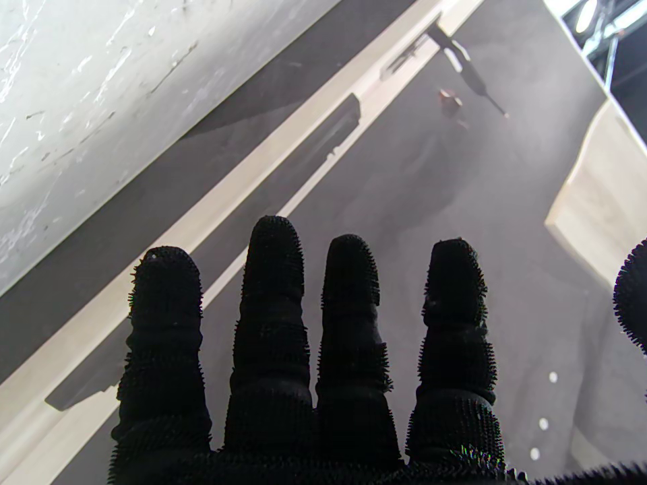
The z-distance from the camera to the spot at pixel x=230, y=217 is 0.521 metres.
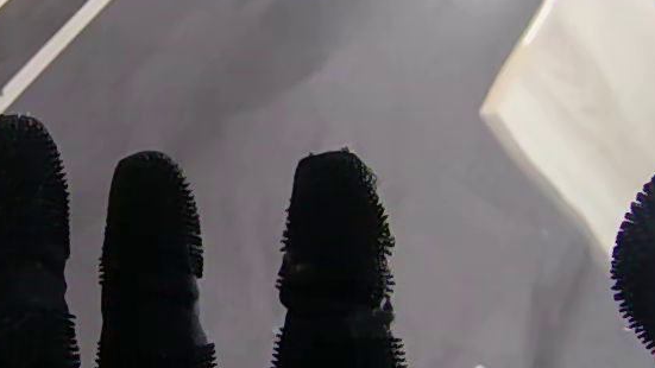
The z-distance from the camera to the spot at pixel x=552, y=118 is 0.996 metres.
